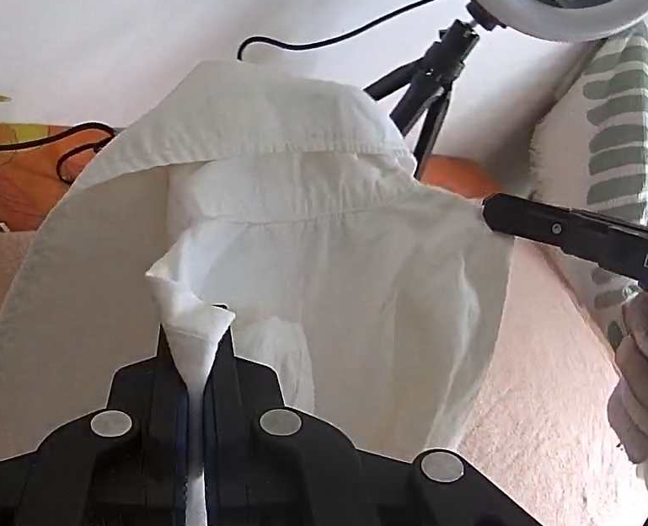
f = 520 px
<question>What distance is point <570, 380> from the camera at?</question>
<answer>roughly 54.0 centimetres</answer>
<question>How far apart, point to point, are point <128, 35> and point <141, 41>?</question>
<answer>roughly 1.1 centimetres</answer>
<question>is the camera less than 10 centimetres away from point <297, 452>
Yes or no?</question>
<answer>yes</answer>
